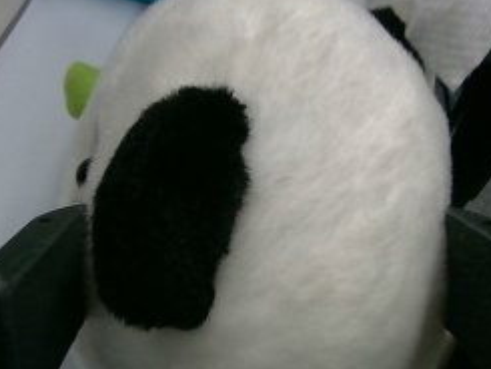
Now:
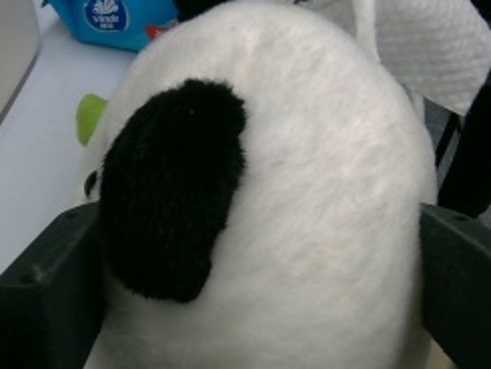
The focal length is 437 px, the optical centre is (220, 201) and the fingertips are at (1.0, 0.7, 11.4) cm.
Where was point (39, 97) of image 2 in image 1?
[31, 38]
